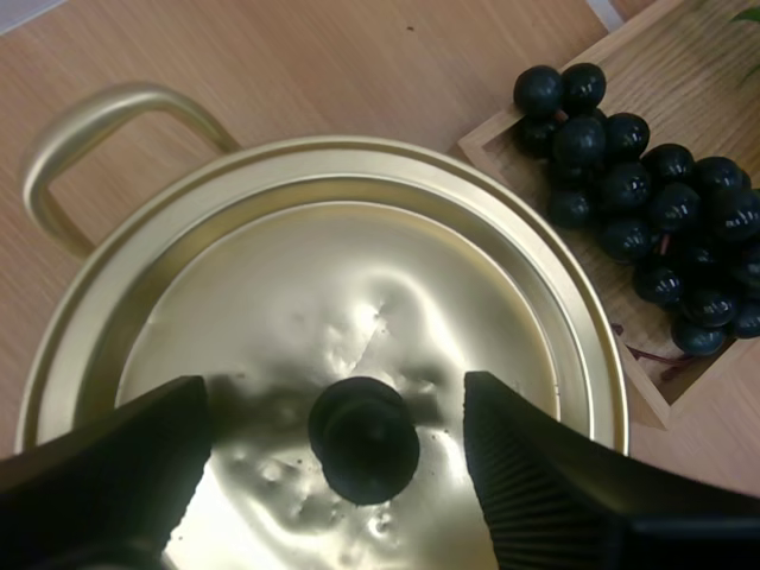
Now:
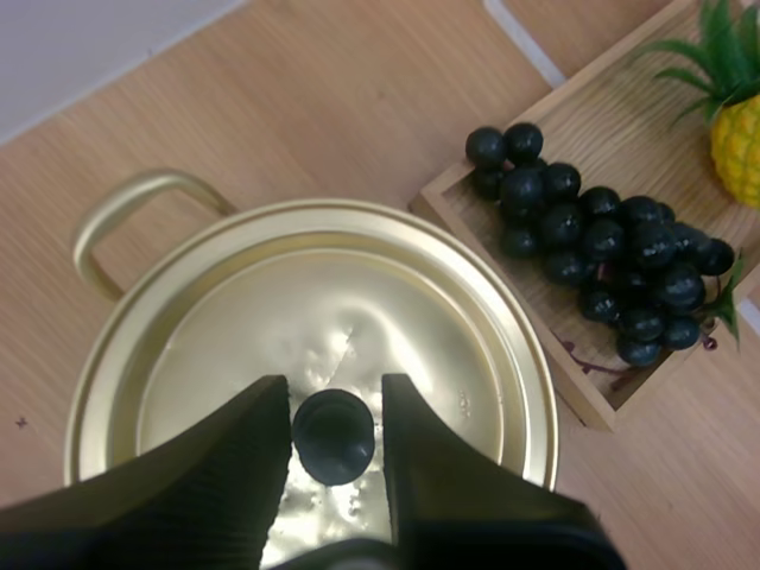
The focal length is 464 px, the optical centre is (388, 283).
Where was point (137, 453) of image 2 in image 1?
hidden
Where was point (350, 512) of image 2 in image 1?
[379, 527]
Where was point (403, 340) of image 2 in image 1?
[442, 317]
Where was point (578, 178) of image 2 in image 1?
[647, 133]
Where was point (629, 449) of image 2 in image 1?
[675, 446]
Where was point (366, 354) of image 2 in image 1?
[399, 334]
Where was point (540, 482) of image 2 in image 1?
hidden
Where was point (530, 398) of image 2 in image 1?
[593, 393]
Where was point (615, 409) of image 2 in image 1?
[670, 403]
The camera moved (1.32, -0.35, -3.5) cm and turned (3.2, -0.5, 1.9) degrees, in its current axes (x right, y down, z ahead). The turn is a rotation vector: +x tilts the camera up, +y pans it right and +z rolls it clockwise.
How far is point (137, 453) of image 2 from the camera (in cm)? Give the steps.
Match in image 1: hidden, so can't triangulate
Depth ≈ 15.7 cm
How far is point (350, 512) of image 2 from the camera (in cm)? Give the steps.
Match in image 1: (379, 527)
Lens distortion: small
Corrected for the turn = (379, 527) rotated by (-3.2, 0.5, -1.9) degrees = (392, 561)
Shift in y = 561 − 512 = 49 px
Pixels from centre = 561 − 283 = 278 px
Depth = (focal length × move down − pixels from centre × move ahead) ÷ shift = (464 × (-0.35) − 278 × (-3.5)) ÷ 49 = (-162.4 − (-973)) ÷ 49 = 810.6 ÷ 49 = 16.5 cm
